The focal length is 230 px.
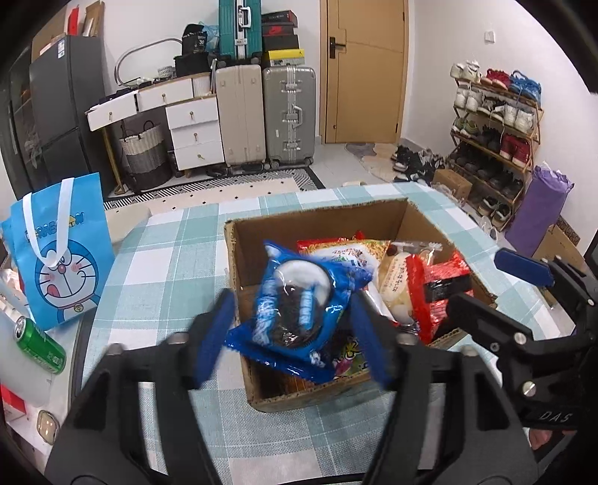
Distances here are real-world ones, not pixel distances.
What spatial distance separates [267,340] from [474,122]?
206.4cm

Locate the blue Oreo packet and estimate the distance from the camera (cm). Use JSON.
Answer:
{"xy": [295, 317], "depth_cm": 10.7}

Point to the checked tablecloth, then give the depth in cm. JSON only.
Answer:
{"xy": [168, 261], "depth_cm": 31.4}

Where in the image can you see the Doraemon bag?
(64, 254)

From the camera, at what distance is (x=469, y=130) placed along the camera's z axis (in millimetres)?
1240

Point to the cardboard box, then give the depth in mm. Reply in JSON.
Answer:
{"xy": [318, 220], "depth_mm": 223}

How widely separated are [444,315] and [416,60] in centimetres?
303.0

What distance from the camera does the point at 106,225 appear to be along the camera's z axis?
315 millimetres

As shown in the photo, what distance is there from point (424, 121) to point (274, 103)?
1801mm

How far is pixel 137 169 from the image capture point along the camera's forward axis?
1.444m

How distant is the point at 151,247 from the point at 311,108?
1.569 metres

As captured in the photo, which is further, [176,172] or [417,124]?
[417,124]

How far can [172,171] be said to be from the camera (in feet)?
5.575

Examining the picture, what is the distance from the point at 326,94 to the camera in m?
2.042

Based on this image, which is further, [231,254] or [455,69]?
[455,69]

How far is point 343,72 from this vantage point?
191.1 cm

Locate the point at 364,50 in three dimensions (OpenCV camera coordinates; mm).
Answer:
(764, -1946, 1764)

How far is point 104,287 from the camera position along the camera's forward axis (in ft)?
0.865

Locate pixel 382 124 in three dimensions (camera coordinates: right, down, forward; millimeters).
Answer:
(1093, -1331, 2399)

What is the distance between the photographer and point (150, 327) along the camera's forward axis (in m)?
0.225

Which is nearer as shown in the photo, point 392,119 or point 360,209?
point 360,209
